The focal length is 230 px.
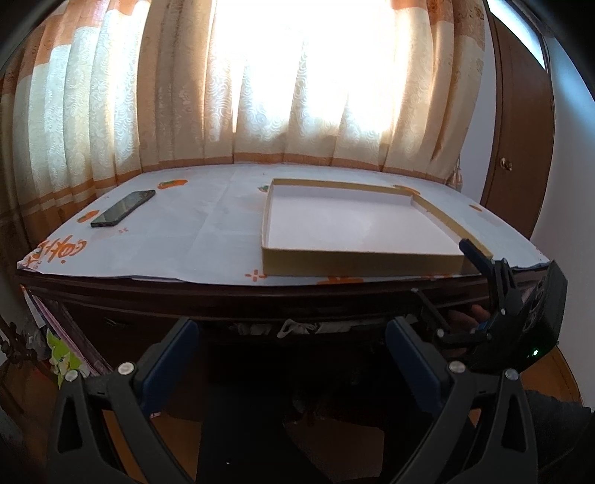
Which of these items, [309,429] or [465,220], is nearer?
[465,220]

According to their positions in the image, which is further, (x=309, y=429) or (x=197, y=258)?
(x=309, y=429)

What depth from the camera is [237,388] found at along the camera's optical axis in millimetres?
254

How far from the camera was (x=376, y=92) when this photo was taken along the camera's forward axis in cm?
51.6

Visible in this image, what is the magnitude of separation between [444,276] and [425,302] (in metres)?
0.082

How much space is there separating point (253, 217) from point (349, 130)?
1.566ft

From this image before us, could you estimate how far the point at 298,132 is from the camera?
0.583m

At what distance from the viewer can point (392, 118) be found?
0.567 metres

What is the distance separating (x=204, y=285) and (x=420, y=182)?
705 mm

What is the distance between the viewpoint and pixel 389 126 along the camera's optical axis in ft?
1.913

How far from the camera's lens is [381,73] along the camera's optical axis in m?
0.481

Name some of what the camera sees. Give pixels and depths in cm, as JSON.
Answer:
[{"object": "desk", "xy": [260, 298], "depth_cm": 18.8}, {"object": "shallow cardboard tray", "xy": [357, 261], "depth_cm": 19.7}, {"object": "phone", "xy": [123, 209], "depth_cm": 31.4}, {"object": "printed table cover", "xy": [186, 238], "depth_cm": 24.5}, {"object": "underwear", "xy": [294, 328], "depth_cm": 21.7}]

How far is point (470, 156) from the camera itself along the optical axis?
2.129 ft

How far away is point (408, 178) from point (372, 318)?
1.977ft

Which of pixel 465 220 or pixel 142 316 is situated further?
pixel 465 220

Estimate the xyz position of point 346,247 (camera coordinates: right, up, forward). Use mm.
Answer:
(62, 7, 250)

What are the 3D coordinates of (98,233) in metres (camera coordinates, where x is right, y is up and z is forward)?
(-0.290, 0.031, 0.251)

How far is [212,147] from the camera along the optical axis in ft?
1.910
